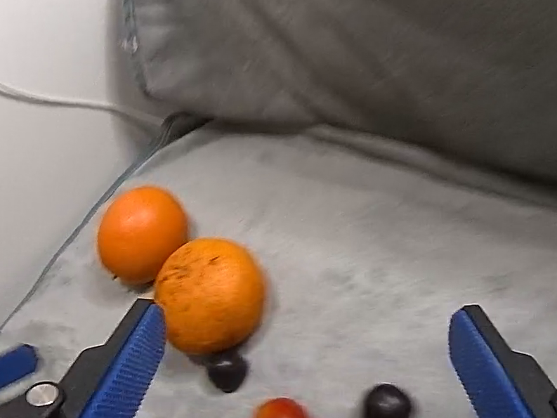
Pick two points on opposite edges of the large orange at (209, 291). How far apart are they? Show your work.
Real size ≈ 6.7 cm
Edge pixels: (192, 241), (229, 347)
Size in pixels = √((229 − 192)² + (347 − 241)²) = 112 px
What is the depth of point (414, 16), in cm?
21.4
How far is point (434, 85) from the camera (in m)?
0.240
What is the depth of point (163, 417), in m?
0.233
